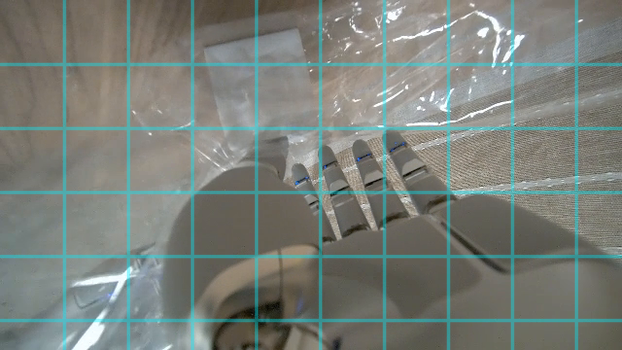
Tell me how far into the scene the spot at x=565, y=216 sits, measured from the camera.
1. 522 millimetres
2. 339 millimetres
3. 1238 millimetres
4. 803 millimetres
2
